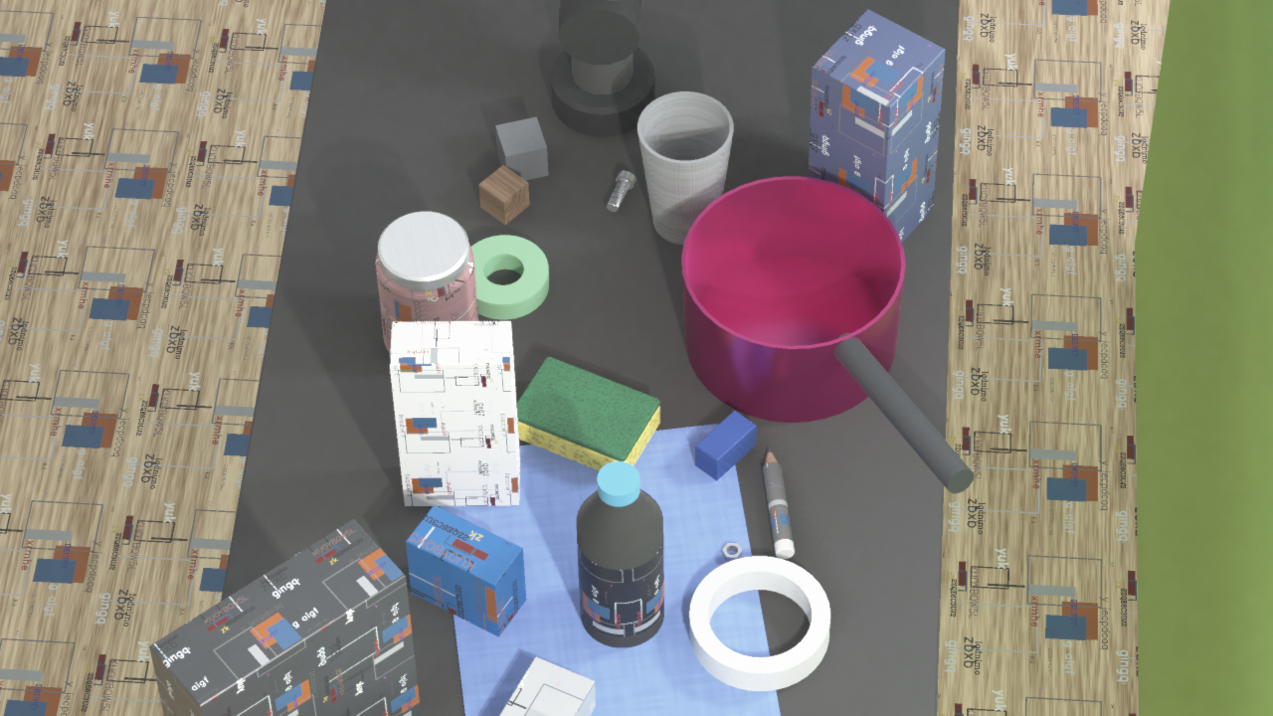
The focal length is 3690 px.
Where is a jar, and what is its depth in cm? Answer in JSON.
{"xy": [425, 271], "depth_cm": 277.6}
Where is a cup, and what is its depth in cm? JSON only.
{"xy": [683, 158], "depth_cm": 293.7}
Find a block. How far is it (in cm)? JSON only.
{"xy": [725, 446], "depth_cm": 277.8}
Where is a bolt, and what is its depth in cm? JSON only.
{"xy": [621, 189], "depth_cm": 295.9}
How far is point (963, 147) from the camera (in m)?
4.241
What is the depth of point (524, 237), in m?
2.945
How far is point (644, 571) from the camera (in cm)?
263.1
